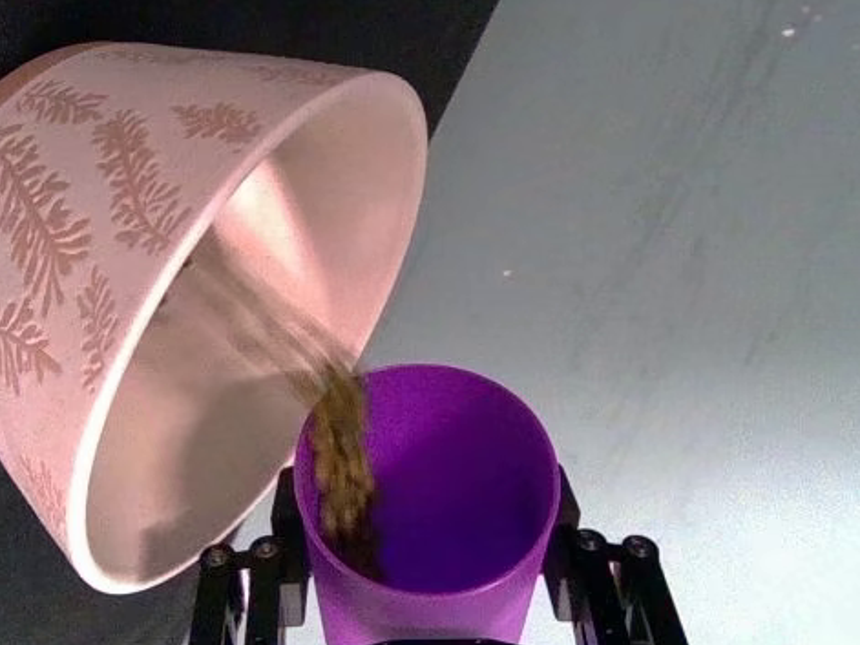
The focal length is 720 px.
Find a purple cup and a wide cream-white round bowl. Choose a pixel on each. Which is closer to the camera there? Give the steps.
Purple cup: pixel (459, 454), depth ≈ 16.6 cm
Wide cream-white round bowl: pixel (126, 181), depth ≈ 13.1 cm
Comparison: 13.1 < 16.6
Closer to the camera: wide cream-white round bowl
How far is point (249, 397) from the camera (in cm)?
23.1
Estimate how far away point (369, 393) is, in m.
0.164
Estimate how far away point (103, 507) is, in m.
0.172
